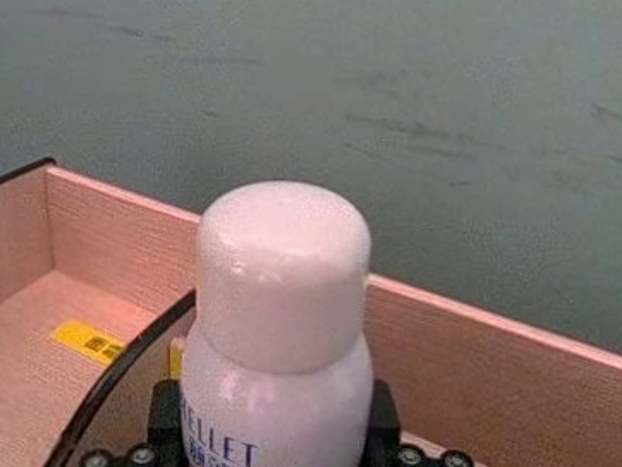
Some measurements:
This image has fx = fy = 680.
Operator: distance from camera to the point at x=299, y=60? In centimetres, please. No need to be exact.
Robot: It's 30 centimetres away.
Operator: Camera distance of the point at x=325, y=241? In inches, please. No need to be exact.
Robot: Maybe 5 inches.
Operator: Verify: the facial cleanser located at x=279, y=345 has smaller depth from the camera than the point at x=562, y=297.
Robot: Yes
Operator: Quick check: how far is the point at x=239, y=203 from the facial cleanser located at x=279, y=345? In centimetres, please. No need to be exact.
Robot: That's roughly 3 centimetres.
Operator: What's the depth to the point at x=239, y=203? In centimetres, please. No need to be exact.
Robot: 13 centimetres from the camera.
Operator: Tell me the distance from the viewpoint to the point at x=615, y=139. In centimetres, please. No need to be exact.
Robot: Roughly 26 centimetres from the viewpoint.
